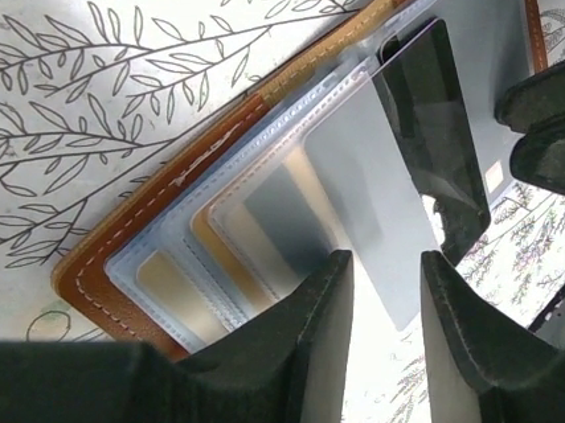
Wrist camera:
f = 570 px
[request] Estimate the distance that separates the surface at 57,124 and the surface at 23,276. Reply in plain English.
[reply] The surface at 57,124 and the surface at 23,276 are 3.0 cm apart.
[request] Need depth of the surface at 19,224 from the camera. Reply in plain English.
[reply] The surface at 19,224 has a depth from the camera of 11.5 cm.
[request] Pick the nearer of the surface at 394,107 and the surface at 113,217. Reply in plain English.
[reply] Between the surface at 394,107 and the surface at 113,217, the lens is nearest to the surface at 113,217.
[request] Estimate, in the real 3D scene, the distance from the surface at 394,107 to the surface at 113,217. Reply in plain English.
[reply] Straight-line distance, the surface at 394,107 to the surface at 113,217: 7.5 cm.
